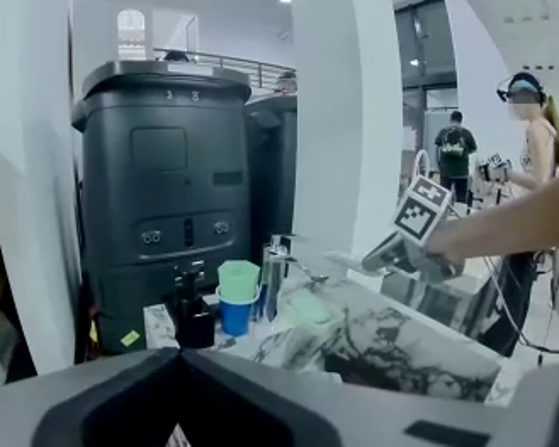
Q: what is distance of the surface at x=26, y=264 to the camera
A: That's 39.3 centimeters.
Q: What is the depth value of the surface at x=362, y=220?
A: Roughly 71.9 centimeters.
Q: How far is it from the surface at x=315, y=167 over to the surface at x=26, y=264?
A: Roughly 83.2 centimeters in a straight line.
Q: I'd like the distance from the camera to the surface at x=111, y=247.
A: Roughly 60.9 centimeters.
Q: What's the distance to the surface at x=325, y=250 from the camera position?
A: Close to 79.9 centimeters.
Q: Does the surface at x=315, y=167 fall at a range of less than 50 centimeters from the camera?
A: No.
